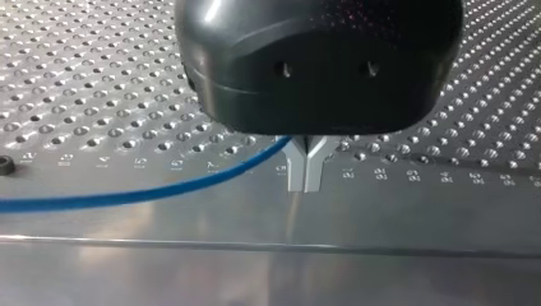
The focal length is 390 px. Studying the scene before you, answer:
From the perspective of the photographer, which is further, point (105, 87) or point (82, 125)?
point (105, 87)

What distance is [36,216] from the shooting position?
185 millimetres

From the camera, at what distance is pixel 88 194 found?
199mm

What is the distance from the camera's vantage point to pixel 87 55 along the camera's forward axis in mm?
297

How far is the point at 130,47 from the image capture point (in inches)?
12.29

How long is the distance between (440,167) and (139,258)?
181 millimetres

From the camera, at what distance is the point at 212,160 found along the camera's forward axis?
0.23m

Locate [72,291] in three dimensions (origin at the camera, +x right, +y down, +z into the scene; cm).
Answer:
(-8.3, 5.2, 16.0)

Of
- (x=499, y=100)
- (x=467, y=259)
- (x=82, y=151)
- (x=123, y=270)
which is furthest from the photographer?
(x=499, y=100)

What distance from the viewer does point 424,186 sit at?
227mm

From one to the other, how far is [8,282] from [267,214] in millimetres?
116

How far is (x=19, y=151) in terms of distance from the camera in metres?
0.22

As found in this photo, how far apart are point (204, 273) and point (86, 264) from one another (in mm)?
51

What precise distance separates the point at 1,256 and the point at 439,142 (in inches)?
9.99

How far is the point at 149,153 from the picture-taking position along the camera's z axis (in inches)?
8.86

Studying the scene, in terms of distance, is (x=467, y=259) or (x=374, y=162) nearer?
(x=467, y=259)

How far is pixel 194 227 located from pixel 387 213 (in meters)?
0.10

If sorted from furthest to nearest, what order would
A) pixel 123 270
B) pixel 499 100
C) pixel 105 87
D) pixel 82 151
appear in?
pixel 499 100, pixel 105 87, pixel 82 151, pixel 123 270

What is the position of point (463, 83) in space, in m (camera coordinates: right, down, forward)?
(0.157, -0.068, 0.323)

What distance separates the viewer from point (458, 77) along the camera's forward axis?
33.0 cm

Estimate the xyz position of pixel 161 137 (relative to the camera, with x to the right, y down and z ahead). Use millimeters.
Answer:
(-69, -17, 237)

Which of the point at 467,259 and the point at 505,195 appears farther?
the point at 505,195

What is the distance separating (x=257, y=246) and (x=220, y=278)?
0.02m
